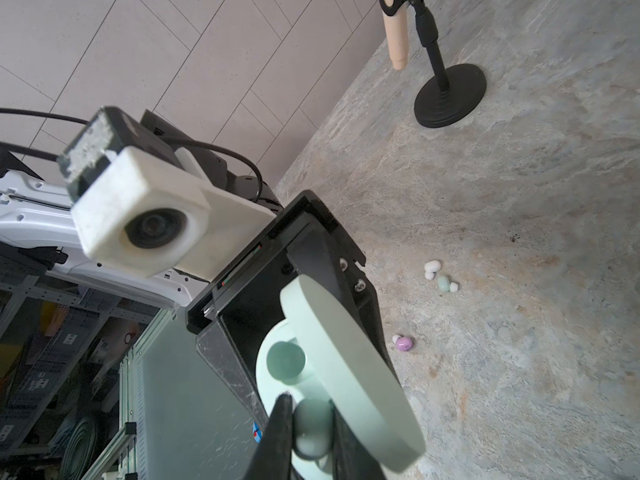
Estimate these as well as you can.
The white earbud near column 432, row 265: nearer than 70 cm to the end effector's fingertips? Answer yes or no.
yes

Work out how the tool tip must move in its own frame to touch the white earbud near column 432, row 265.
17.1 cm right, 11.0 cm down and 27.9 cm forward

